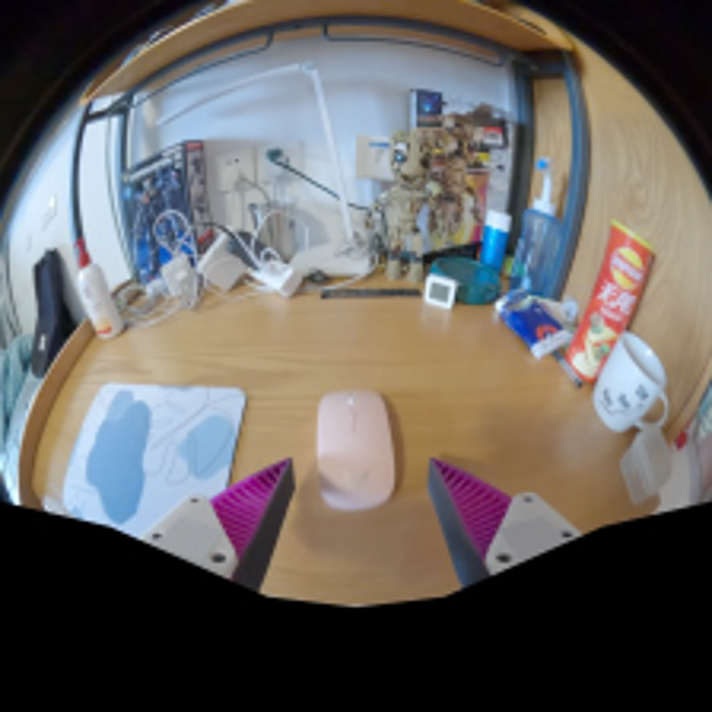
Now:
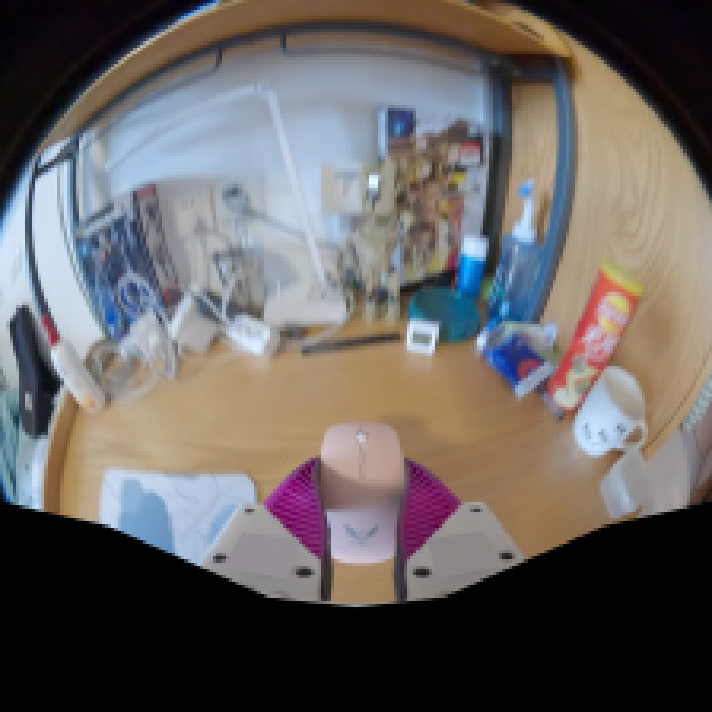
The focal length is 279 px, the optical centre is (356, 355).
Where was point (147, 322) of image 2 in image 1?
[178, 263]
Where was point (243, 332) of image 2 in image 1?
[267, 269]
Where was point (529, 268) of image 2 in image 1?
[549, 242]
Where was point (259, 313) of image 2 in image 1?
[286, 260]
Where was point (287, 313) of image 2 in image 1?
[313, 262]
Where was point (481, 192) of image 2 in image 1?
[506, 173]
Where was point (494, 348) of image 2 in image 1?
[512, 310]
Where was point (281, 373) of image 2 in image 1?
[297, 310]
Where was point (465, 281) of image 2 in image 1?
[488, 255]
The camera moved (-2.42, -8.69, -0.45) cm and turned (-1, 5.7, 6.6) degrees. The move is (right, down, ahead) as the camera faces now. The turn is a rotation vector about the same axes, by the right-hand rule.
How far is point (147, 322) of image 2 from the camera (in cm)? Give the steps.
In image 1: (178, 263)
Lens distortion: too large to triangulate
Depth by eye ≈ 40.4 cm
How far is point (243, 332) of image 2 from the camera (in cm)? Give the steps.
In image 1: (267, 269)
Lens distortion: too large to triangulate
Depth by eye ≈ 40.0 cm
